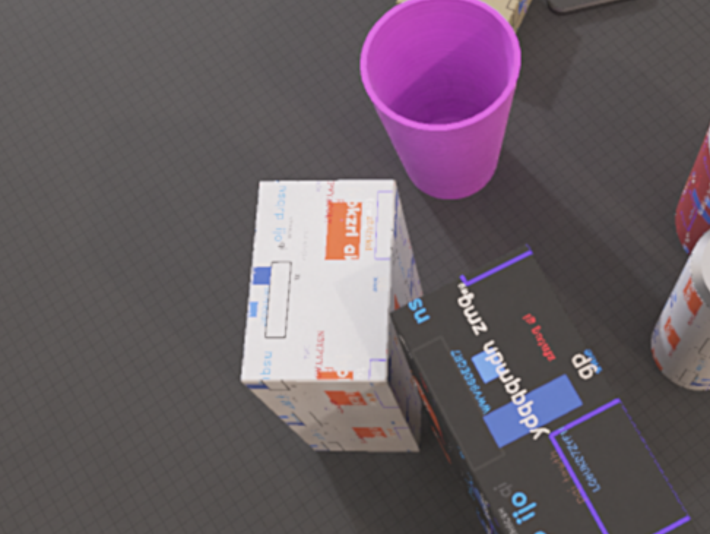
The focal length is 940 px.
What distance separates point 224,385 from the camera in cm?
58.0

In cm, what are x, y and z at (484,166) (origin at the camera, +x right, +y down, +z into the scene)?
(7.9, -6.1, 56.6)

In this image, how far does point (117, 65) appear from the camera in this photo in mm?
678

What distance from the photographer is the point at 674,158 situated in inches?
23.22

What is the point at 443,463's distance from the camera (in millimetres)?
542

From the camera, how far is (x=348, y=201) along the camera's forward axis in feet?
1.398

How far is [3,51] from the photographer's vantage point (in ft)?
2.285

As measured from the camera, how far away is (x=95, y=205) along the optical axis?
25.18 inches

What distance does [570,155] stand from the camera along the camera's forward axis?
1.973ft

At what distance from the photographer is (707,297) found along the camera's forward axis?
0.420 m
